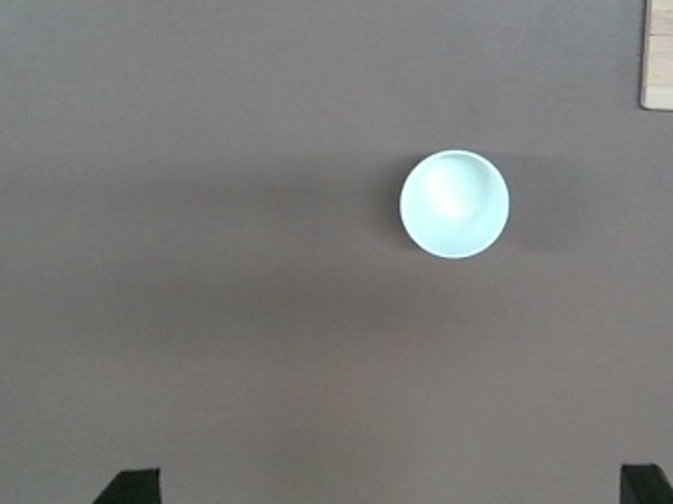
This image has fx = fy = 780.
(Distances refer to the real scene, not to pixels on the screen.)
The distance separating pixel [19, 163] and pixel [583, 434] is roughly 52.2 cm.
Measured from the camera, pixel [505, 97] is 59.0 cm away.
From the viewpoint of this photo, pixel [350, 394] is 67.6 cm away.
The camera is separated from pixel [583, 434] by 64.8 cm.
